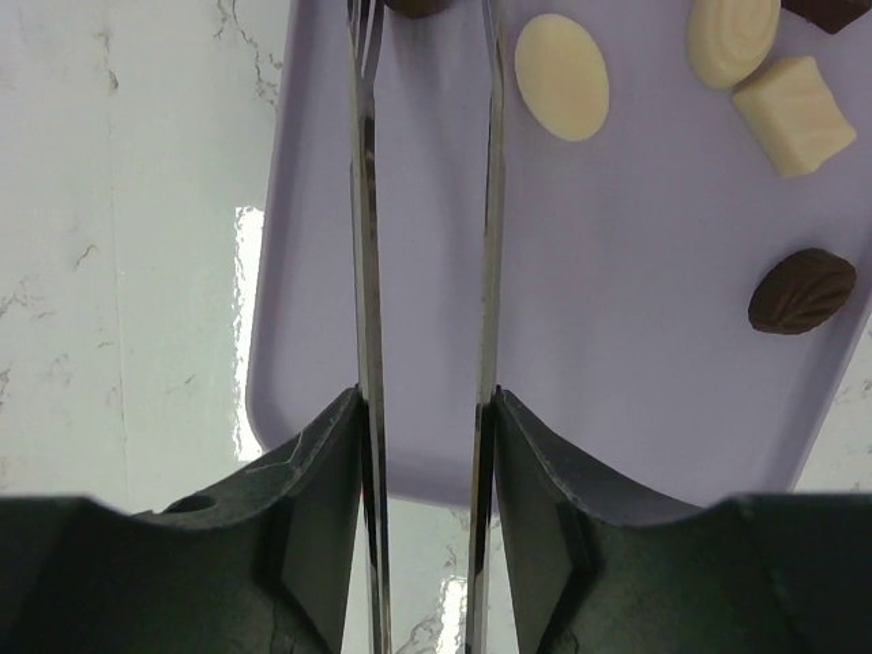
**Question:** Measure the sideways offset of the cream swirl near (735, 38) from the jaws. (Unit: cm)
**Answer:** That's 10.1 cm to the right.

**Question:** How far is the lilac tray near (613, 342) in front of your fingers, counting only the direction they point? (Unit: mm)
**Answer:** Roughly 50 mm ahead of the tips.

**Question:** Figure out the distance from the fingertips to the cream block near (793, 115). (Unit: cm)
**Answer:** Close to 15.4 cm.

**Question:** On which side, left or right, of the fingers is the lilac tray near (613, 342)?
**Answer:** Confirmed: right.

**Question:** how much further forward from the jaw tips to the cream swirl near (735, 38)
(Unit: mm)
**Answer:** 102 mm forward.

